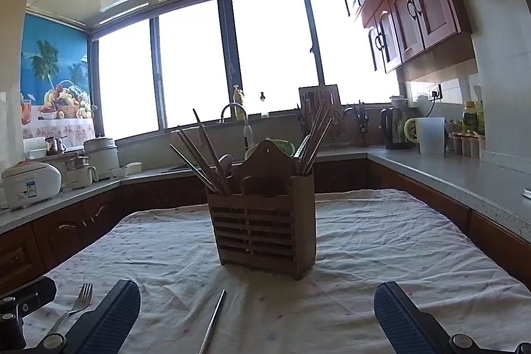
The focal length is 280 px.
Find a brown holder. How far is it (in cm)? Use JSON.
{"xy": [258, 232], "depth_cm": 38.8}
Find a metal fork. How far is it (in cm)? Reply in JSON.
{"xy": [84, 300], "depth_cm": 34.7}
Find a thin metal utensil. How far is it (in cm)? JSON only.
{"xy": [210, 328], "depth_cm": 28.0}
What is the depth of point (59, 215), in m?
1.083
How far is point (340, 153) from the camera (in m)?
1.387
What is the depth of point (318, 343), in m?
0.239
